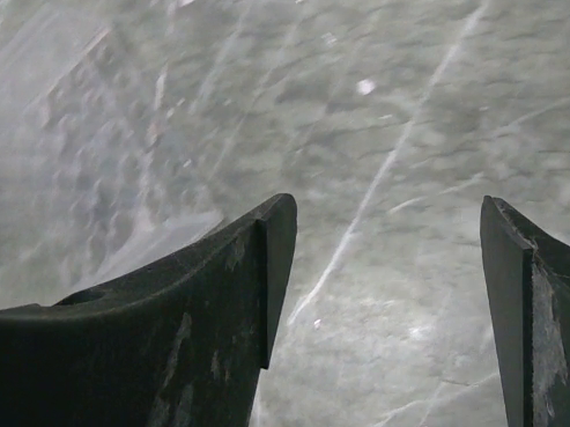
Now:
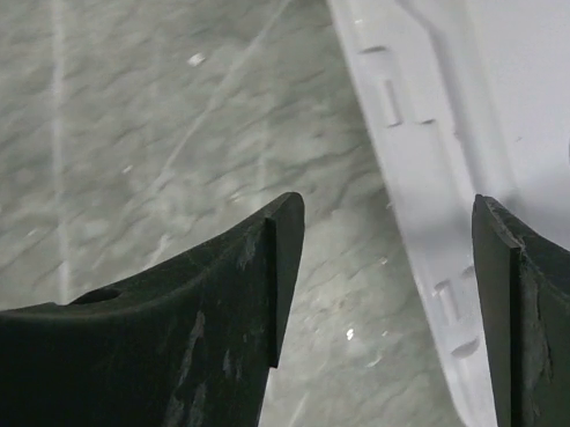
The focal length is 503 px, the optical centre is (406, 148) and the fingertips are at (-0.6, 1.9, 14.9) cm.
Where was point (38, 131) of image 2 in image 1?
[437, 47]
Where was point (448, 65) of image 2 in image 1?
out of view
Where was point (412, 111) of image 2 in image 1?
out of view
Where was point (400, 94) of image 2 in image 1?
out of view
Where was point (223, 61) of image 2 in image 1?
out of view
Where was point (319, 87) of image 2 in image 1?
out of view
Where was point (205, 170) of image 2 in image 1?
[545, 141]
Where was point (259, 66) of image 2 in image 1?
out of view
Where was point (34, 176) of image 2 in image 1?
[413, 77]
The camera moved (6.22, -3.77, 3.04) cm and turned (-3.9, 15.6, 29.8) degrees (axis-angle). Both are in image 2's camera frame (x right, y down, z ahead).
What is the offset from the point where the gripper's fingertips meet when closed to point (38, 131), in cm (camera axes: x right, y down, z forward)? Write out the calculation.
Same point in image 1: (437, 47)
Lens distortion: small
Corrected for the turn = (437, 47) rotated by (3.9, -15.6, -29.8) degrees = (237, 42)
Parallax in x = 237 - 38 = 199 px
Pixels from centre = 237 - 406 = -169 px
Depth = (focal length · move right - pixels from centre · move ahead) / parallax = (503 · 6.22 - (-169) · 3.04) / 199 = (3128.66 - (-513.76)) / 199 = 3642.42 / 199 = 18.3 cm
Right of the camera ≈ -13.6 cm
Down from the camera ≈ -0.6 cm
Offset = (right, down, depth) - fingertips = (-13.6, -0.6, 18.3) - (-0.6, 1.9, 14.9) = (-13.0, -2.5, 3.4) cm
Between the fingers? no
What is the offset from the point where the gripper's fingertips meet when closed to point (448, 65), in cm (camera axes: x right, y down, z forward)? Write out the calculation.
Same point in image 1: out of view, so can't triangulate
Depth ≈ 17.0 cm
Right of the camera = (x - centre x) · depth / focal length = (448 - 406) · 17.0 / 503 = 1.4 cm
Down from the camera = (y - centre y) · depth / focal length = (65 - 148) · 17.0 / 503 = -2.8 cm
Offset = (right, down, depth) - fingertips = (1.4, -2.8, 17.0) - (-0.6, 1.9, 14.9) = (2.0, -4.7, 2.1) cm
Between the fingers? no
